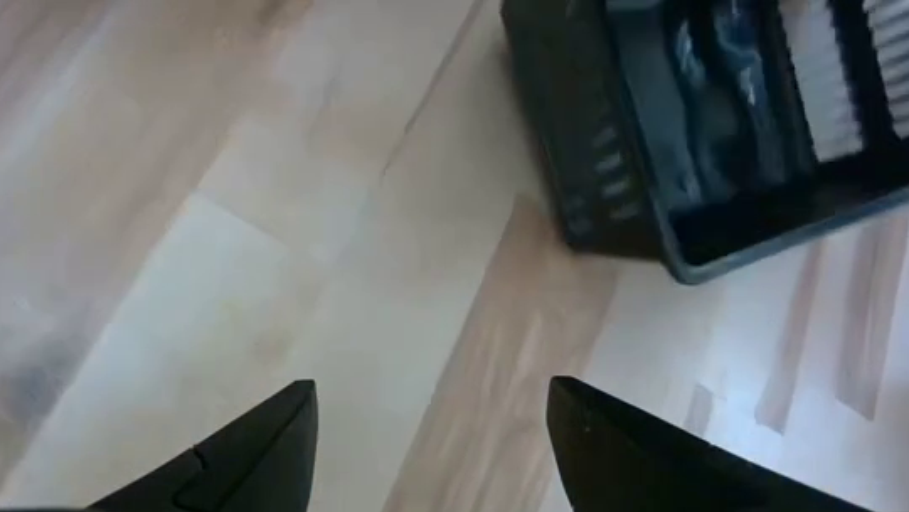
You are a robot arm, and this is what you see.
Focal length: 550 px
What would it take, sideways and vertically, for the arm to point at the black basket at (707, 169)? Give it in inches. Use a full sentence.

Depth aside, aligning with the black basket needs a move of 4.2 inches to the right and 1.4 inches up.

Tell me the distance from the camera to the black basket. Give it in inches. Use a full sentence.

From where the picture was taken, the black basket is about 7.6 inches away.

